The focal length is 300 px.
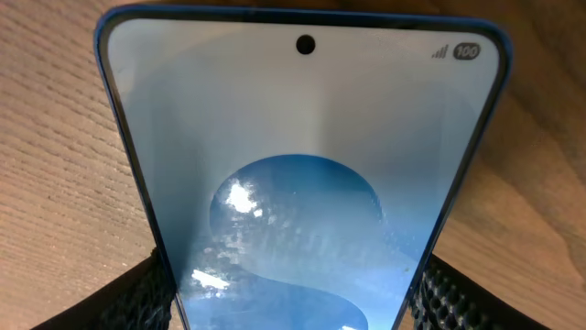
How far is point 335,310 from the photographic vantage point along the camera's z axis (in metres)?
0.096

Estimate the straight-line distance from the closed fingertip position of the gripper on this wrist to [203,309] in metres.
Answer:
0.032

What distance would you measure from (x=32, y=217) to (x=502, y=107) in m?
0.153

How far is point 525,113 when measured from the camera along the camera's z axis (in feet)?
0.265

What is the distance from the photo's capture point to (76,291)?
12.6 centimetres

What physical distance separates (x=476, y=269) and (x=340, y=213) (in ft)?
0.253

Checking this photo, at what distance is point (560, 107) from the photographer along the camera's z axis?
0.262 ft

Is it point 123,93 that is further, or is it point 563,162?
point 563,162

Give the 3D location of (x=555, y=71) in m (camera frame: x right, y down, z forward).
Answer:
(0.066, -0.024, 0.074)

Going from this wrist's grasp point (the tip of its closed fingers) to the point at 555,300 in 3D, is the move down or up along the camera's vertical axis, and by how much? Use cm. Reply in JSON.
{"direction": "down", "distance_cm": 2.6}

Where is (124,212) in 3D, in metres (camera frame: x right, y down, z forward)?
(-0.059, 0.016, 0.101)

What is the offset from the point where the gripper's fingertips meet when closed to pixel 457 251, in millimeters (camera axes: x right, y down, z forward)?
(62, -1, 16)

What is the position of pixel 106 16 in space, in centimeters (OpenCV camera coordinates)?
(-4.3, -3.4, 6.8)

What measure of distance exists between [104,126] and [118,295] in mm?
45

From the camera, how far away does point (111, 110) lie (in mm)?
80

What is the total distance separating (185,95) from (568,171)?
113 mm

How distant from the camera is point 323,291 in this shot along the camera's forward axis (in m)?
0.092

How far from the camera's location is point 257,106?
0.217 feet

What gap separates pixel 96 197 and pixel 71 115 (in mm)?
30

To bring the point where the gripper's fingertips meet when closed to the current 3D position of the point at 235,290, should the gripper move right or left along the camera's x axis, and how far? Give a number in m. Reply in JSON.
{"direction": "left", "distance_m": 0.018}

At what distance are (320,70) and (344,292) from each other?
67mm

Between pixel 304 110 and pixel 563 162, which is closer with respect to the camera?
pixel 304 110

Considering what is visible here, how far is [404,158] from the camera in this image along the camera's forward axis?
0.072m

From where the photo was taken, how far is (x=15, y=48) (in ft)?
0.233
